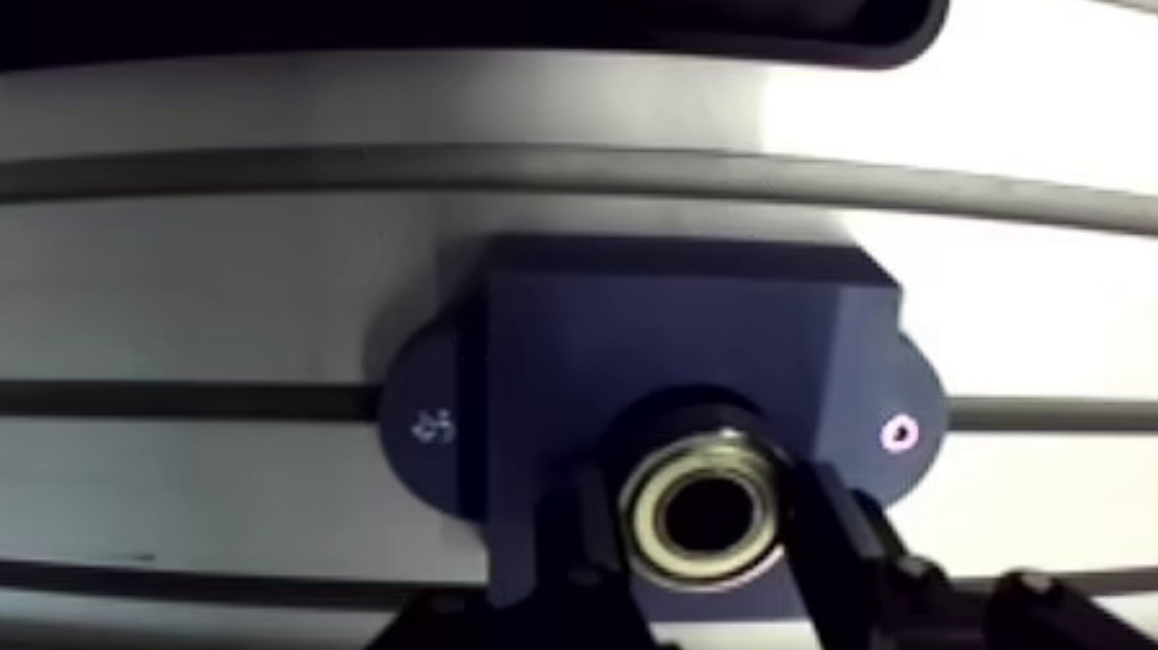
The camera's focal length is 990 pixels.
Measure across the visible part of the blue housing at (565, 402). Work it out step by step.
Real size: about 10.3 cm
Endpoints: (384, 450), (898, 316)
Size in the image = sqrt((898 - 384)^2 + (450 - 316)^2) = 531 px
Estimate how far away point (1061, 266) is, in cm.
19.2
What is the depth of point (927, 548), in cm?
22.2
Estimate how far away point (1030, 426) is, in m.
0.211
